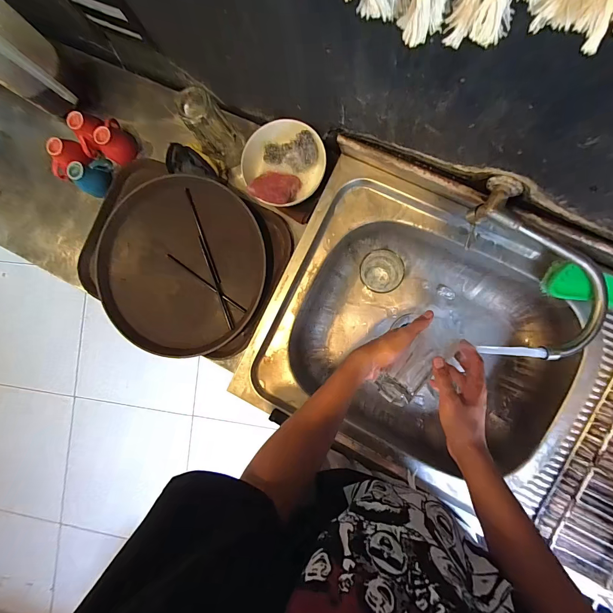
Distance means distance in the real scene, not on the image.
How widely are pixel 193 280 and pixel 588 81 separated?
1.956 ft

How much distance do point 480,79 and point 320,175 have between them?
0.311 m

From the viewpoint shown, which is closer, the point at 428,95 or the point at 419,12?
the point at 419,12

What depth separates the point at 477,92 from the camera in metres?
0.334

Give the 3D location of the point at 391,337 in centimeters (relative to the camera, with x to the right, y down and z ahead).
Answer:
(13.0, 4.8, 50.5)

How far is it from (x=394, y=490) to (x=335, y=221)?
1.433 ft

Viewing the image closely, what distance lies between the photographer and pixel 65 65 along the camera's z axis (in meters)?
0.685

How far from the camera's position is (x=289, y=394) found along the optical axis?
0.609 m

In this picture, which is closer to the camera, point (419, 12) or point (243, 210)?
point (419, 12)

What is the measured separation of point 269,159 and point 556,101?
0.429 m

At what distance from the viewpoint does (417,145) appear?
475mm

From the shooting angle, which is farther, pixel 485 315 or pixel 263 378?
pixel 485 315

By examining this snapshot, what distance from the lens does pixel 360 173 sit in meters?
0.589

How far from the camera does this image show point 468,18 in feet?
0.638

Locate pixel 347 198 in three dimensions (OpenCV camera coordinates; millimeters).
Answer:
(76, -198, 606)

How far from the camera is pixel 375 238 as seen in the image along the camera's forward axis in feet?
2.275

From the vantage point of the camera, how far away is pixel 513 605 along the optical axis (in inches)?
11.54

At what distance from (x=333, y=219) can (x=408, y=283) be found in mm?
228

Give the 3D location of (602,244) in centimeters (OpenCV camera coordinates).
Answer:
(42.2, -8.9, 46.8)

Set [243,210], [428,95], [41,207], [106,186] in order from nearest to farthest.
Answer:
[428,95] < [243,210] < [106,186] < [41,207]

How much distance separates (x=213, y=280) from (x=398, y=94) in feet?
1.388

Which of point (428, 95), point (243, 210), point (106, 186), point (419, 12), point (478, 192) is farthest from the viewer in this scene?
point (106, 186)

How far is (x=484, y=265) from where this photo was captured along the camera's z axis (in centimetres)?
63.6
